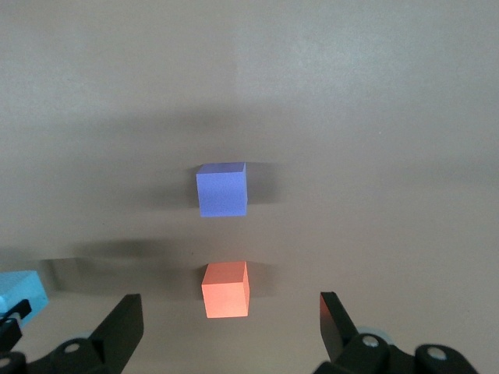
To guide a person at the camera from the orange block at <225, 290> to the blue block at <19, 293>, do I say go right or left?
Left.

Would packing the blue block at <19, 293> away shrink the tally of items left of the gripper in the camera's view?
Yes.

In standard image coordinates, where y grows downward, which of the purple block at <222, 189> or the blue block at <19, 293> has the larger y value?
The blue block.

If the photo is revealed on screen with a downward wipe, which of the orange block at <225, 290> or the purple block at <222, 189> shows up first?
The purple block.

